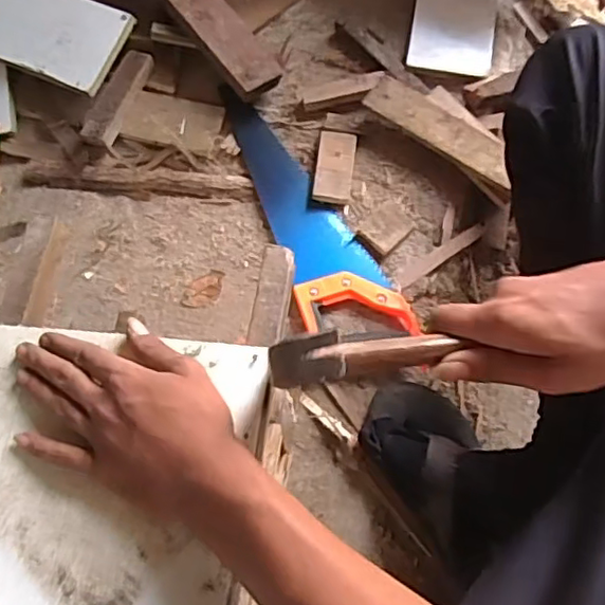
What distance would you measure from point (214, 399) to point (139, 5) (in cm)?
65.1

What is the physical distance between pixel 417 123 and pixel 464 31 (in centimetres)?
18.4

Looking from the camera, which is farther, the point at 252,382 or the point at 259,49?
the point at 259,49

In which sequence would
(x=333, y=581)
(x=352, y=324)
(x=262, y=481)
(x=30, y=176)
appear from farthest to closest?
(x=30, y=176) > (x=352, y=324) > (x=262, y=481) > (x=333, y=581)

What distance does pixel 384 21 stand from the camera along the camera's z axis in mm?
871

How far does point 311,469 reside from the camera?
2.231ft

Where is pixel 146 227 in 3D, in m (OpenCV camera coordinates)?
(-0.192, -0.092, 0.786)

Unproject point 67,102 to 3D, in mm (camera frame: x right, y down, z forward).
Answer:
(-310, -264, 835)

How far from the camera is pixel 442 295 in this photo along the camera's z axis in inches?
30.30

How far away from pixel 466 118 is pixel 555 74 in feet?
0.58

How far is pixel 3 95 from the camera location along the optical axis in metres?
0.83

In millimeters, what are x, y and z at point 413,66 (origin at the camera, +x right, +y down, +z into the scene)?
(139, -300, 830)

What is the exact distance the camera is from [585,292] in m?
0.38

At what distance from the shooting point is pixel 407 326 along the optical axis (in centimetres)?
72.9

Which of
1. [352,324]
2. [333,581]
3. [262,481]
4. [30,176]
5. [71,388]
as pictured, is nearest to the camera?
[333,581]

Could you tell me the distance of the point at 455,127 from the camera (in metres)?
0.77

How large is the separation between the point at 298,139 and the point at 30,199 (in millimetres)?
347

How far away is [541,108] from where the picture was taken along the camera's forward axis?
59.5 centimetres

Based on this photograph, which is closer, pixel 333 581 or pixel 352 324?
pixel 333 581

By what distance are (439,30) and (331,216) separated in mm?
293

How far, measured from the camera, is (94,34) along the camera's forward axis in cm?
81.2

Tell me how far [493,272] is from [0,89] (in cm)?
67.3
